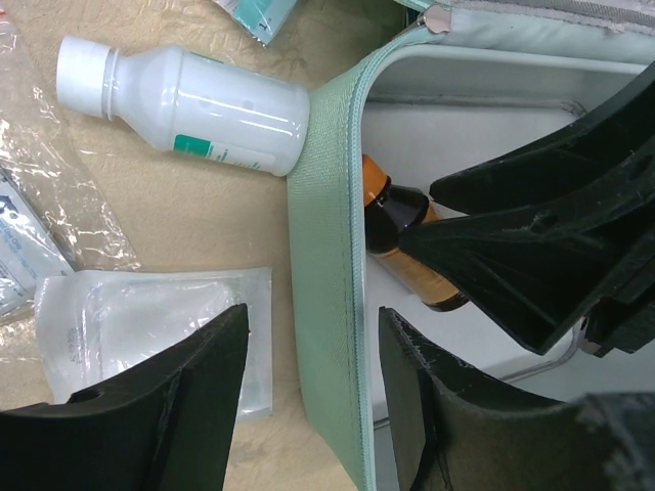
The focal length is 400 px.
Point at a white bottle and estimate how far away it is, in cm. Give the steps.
Pixel: (194, 104)
Opposite edges: (164, 150), (195, 54)
Size in the image = √((195 − 164)² + (150 − 54)²) = 101 px
Actual size ≈ 4.2 cm
Distance from the camera = focal length × actual size / size in the image = 400 × 4.2 / 101 = 16.6 cm
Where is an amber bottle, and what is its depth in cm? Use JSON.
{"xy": [394, 209], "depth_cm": 19.9}
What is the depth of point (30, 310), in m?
0.18
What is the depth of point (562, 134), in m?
0.17
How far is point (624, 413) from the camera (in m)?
0.03
